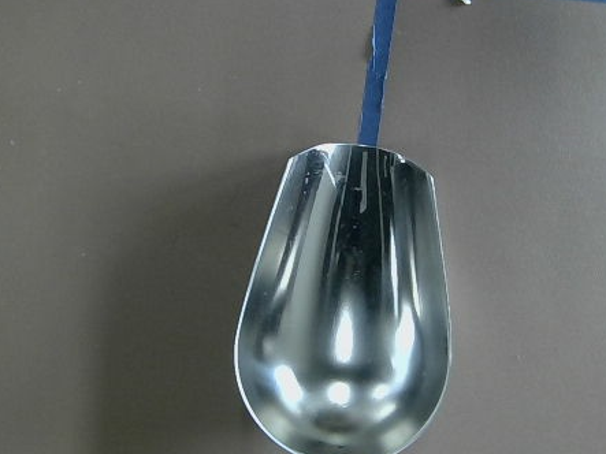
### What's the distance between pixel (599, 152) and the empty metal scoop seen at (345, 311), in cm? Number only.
15.0

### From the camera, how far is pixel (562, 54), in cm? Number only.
31.2

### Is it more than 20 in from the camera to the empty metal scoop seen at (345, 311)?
no

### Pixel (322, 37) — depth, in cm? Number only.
31.8

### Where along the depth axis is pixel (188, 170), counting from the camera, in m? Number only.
0.327

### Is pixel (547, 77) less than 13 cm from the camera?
no

